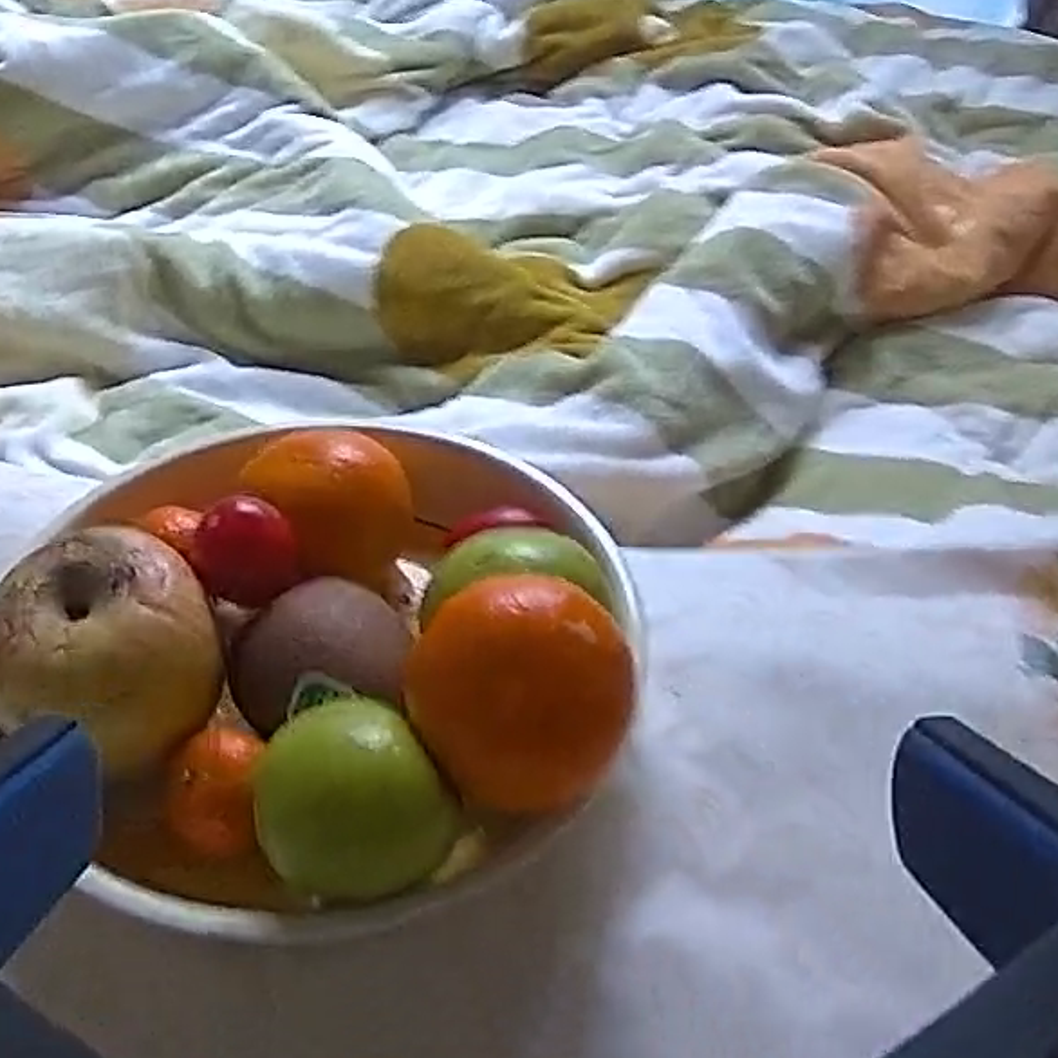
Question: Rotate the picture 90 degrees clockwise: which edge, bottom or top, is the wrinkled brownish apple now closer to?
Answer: top

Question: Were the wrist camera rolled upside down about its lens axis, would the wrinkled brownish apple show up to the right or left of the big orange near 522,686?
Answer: right

